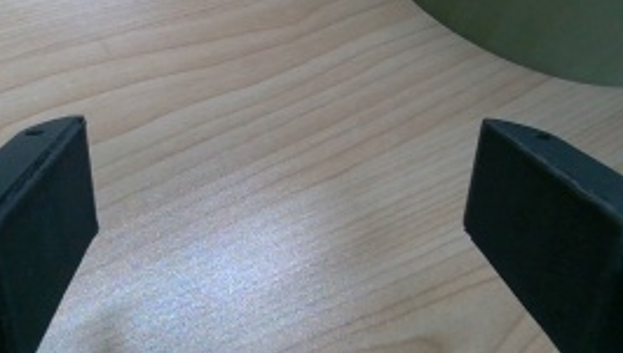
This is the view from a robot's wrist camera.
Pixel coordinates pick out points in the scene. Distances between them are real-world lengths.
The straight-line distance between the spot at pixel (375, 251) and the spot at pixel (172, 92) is 8.3 centimeters.
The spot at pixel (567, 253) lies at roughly 8.5 centimeters from the camera.
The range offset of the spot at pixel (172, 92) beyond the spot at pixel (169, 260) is 3.3 centimeters.
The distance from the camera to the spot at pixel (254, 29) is 19.2 centimeters.
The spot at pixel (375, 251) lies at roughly 15.0 centimeters from the camera.
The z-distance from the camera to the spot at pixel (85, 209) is 9.9 centimeters.
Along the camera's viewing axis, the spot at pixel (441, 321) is 14.2 centimeters out.
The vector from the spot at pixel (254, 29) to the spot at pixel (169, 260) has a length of 10.0 centimeters.
